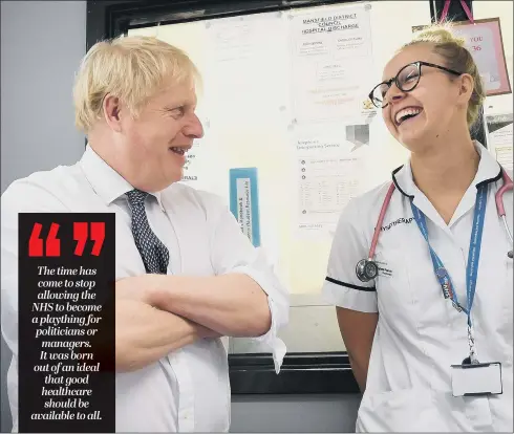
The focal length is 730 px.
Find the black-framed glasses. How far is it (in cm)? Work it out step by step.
Location: (403, 81)
Opposite edges: (369, 98), (462, 72)
Apparent span = sqrt((462 - 369)^2 + (98 - 72)^2) = 97 px
Real span: about 19.0 cm
Depth = focal length * real span / apparent span = 730 * 19.0 / 97 = 143.0 cm
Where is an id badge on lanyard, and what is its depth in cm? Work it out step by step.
Location: (469, 366)
Opposite edges: (475, 395), (477, 188)
Apparent span = sqrt((477 - 475)^2 + (395 - 188)^2) = 207 px
Real span: about 37.0 cm
Depth = focal length * real span / apparent span = 730 * 37.0 / 207 = 130.5 cm
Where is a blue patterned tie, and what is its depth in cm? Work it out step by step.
Location: (147, 236)
Opposite edges: (131, 191), (161, 274)
Apparent span = sqrt((161 - 131)^2 + (274 - 191)^2) = 88 px
Real span: about 15.7 cm
Depth = focal length * real span / apparent span = 730 * 15.7 / 88 = 130.2 cm
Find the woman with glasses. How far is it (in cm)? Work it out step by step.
Location: (430, 258)
Opposite edges: (427, 428), (433, 25)
Apparent span = sqrt((433 - 427)^2 + (428 - 25)^2) = 403 px
Real span: about 77.6 cm
Depth = focal length * real span / apparent span = 730 * 77.6 / 403 = 140.6 cm
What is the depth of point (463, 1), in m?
1.601
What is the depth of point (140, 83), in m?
1.329
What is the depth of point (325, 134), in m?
1.629
